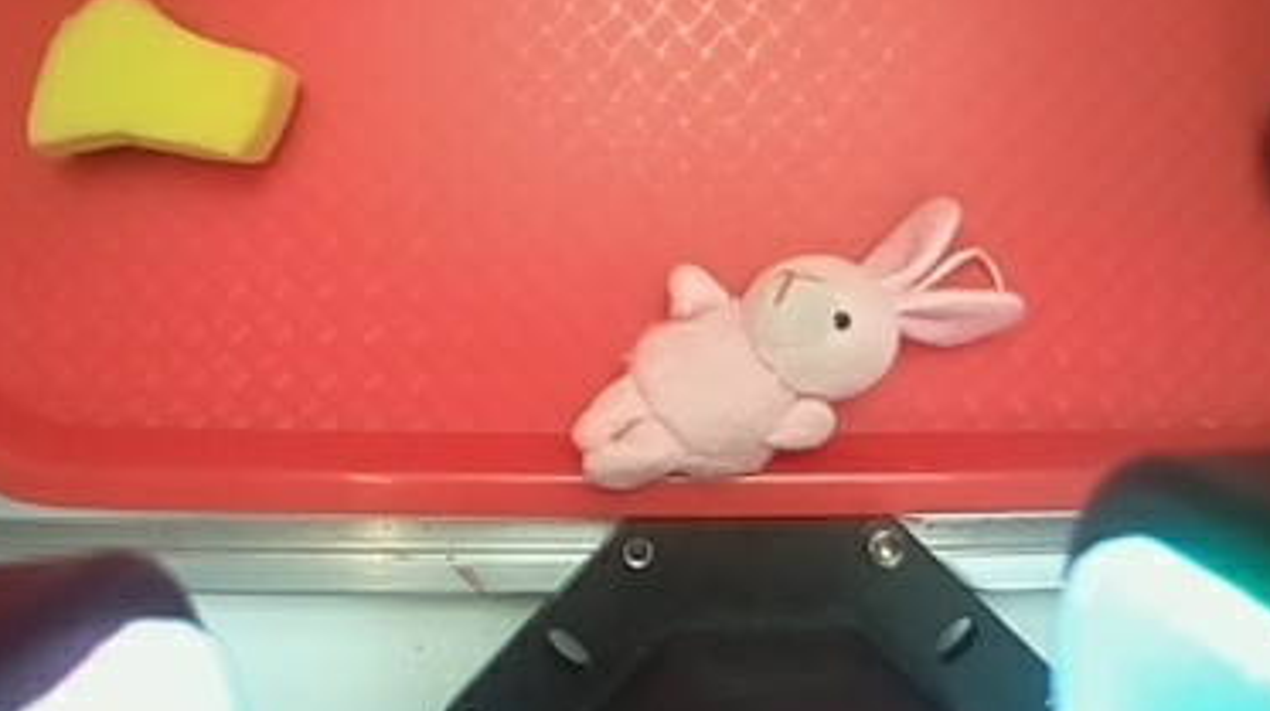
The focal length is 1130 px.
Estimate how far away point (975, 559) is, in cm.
28.3
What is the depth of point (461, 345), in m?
0.28
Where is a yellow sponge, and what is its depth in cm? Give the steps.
Pixel: (165, 79)
Endpoints: (37, 68), (296, 83)
Apparent span = √((296 − 37)² + (83 − 68)²) = 259 px
True span ≈ 6.0 cm
Distance from the camera = focal length × true span ÷ apparent span = 1130 × 6.0 ÷ 259 = 26.2 cm
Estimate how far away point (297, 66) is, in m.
0.29
